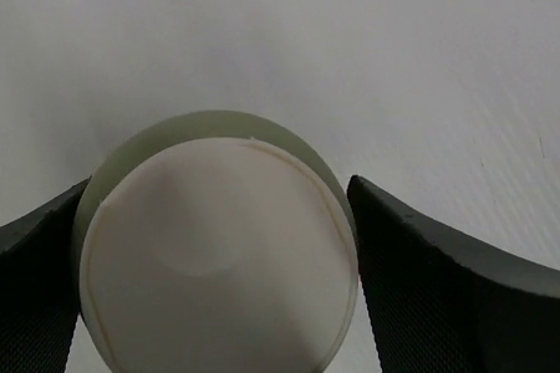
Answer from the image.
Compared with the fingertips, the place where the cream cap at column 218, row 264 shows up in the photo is lower.
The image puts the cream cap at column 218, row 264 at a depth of 9.7 cm.
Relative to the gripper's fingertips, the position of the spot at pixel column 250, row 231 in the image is lower.
